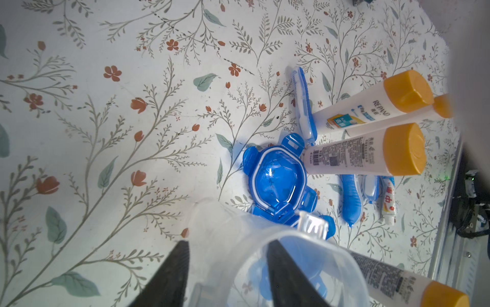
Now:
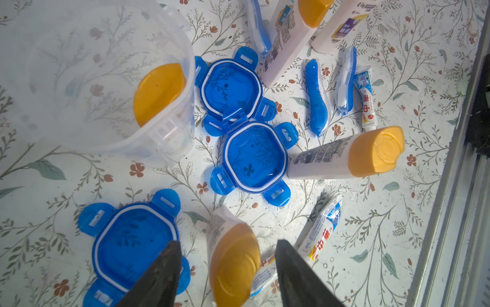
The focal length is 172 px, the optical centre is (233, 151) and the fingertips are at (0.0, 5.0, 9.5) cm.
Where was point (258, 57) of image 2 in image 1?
[304, 143]
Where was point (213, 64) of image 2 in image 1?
[264, 151]
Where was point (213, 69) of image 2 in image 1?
[265, 157]
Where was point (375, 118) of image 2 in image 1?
[394, 209]
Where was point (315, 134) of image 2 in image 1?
[346, 223]
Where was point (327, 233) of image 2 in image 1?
out of view
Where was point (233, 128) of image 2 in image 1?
[282, 222]
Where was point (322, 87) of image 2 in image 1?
[356, 179]
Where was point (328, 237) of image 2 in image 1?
out of view
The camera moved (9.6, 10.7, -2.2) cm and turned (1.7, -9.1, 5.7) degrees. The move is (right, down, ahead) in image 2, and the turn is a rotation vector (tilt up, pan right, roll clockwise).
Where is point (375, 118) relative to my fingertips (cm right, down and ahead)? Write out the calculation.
Match in image 1: (394, 209)
Lens distortion: small
Corrected for the turn = (394, 209) rotated by (-1.7, 9.1, -5.7) degrees = (464, 205)
Shift in x = 464 - 375 = 89 px
Pixels from centre = 464 - 233 = 231 px
Depth = (focal length * move right - pixels from centre * move ahead) / shift = (172 * 9.6 - 231 * (-2.2)) / 89 = (1651.2 - (-508.2)) / 89 = 2159.4 / 89 = 24.3 cm
Right of the camera ~ 20.2 cm
Down from the camera ~ -4.4 cm
From the fingertips = (right, down, depth) - fingertips = (20.2, -4.4, 24.3) - (0.0, 5.0, 9.5) = (20.2, -9.4, 14.8) cm
Between the fingers? no
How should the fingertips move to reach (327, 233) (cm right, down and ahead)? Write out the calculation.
Match in image 1: out of view, so can't triangulate
Estimated depth ~ 21.0 cm
Right of the camera ~ 11.5 cm
Down from the camera ~ 9.4 cm
From the fingertips = (right, down, depth) - fingertips = (11.5, 9.4, 21.0) - (0.0, 5.0, 9.5) = (11.5, 4.4, 11.5) cm
Between the fingers? no
